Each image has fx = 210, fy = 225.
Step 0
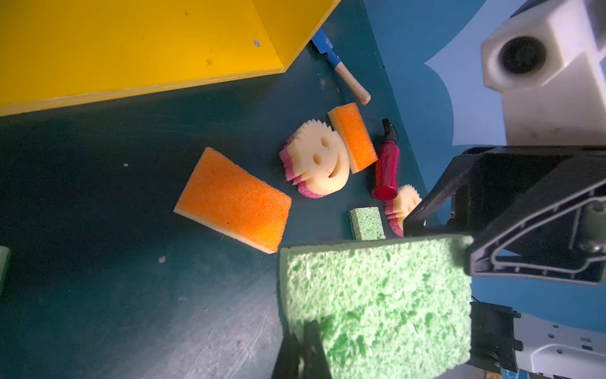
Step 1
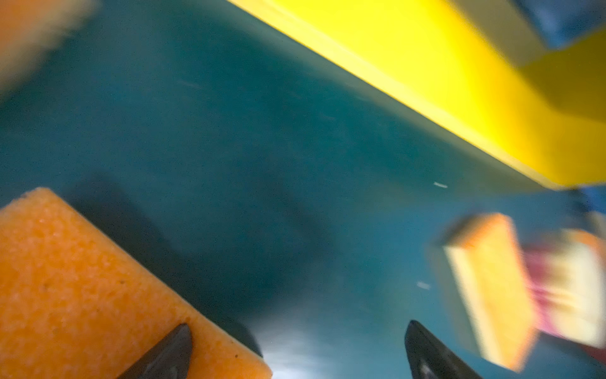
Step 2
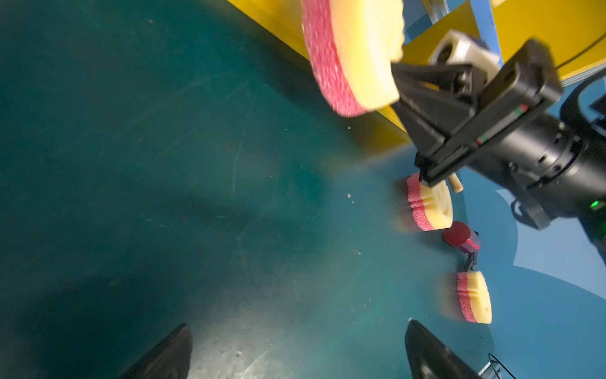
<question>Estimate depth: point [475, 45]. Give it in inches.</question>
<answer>7.3 inches</answer>
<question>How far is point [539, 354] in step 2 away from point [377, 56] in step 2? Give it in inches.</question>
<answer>33.2 inches</answer>
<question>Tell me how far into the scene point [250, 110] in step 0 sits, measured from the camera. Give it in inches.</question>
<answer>11.2 inches</answer>
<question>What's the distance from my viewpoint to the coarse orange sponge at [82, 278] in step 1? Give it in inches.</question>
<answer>3.1 inches</answer>
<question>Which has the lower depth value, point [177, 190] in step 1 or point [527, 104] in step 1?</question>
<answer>point [177, 190] in step 1</answer>
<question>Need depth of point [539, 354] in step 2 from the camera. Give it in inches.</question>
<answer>21.7 inches</answer>
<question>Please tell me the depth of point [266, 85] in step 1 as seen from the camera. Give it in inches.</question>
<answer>5.1 inches</answer>
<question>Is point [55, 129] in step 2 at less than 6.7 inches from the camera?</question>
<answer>yes</answer>
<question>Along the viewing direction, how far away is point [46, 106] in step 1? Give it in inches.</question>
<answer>3.4 inches</answer>
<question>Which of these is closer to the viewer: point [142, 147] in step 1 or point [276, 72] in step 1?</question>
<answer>point [142, 147] in step 1</answer>
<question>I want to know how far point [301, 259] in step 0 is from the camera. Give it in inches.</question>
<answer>3.5 inches</answer>
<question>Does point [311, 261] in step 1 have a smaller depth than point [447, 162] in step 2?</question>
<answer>yes</answer>
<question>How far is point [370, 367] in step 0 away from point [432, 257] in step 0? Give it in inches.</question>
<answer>2.4 inches</answer>
